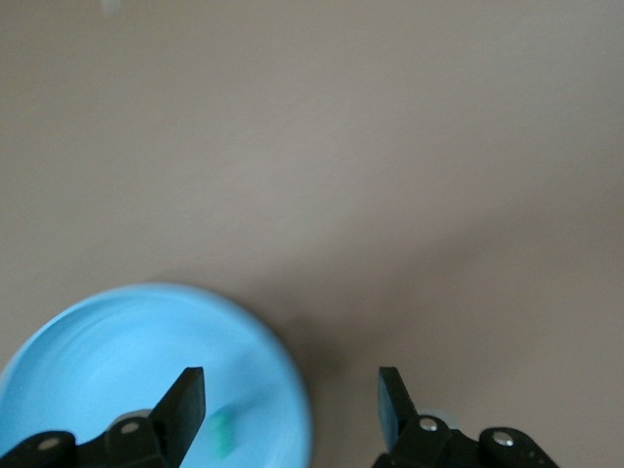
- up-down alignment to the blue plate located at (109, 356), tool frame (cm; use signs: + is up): -2
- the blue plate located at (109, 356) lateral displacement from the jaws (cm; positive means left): 12
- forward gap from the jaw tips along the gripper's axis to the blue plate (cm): 8
